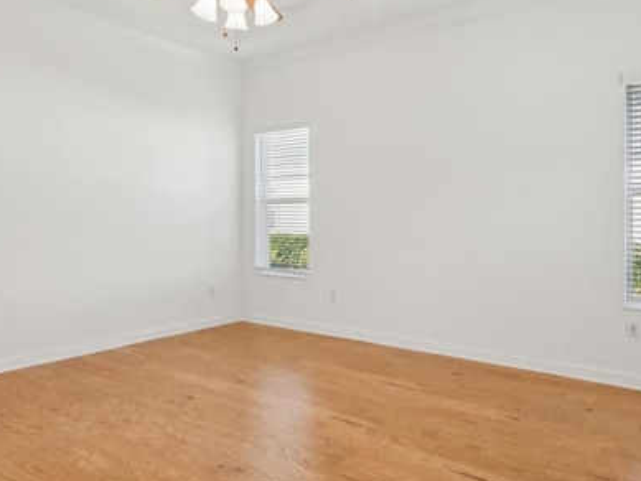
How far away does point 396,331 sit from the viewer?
4761 millimetres

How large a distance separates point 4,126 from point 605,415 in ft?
16.0

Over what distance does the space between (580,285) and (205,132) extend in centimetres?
415

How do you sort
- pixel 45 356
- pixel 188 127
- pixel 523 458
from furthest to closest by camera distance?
pixel 188 127 → pixel 45 356 → pixel 523 458

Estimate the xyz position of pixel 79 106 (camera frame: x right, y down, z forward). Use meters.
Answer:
(-2.12, -1.20, 4.74)

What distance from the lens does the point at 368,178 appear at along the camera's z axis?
4.92 metres

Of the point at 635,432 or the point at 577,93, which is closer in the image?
the point at 635,432

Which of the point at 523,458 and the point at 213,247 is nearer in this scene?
the point at 523,458

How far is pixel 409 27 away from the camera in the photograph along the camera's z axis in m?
4.51

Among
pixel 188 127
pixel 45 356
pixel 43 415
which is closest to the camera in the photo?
pixel 43 415

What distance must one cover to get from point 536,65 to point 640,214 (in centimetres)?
140

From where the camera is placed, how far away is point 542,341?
3826 mm

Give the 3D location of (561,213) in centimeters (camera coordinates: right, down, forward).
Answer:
(185, -21, 370)

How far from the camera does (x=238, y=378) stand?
12.9 ft

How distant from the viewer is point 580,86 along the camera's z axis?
358 centimetres

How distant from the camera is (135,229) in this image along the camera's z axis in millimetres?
5189

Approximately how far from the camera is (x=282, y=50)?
5.43 metres

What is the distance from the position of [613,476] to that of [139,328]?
433 cm

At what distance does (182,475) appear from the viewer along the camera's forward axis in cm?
248

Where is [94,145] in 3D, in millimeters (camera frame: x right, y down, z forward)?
(-2038, -870, 4858)

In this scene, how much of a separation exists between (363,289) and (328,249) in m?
0.58

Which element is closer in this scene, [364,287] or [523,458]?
[523,458]

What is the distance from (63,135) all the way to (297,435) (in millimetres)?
3403
